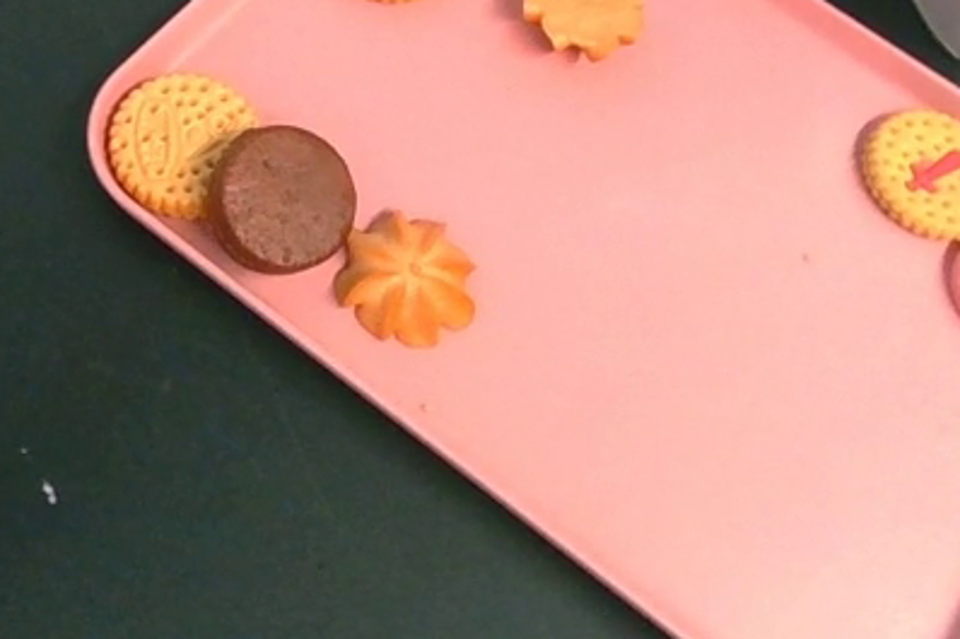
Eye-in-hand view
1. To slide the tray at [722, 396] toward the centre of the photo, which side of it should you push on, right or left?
right
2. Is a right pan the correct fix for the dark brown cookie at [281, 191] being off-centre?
no
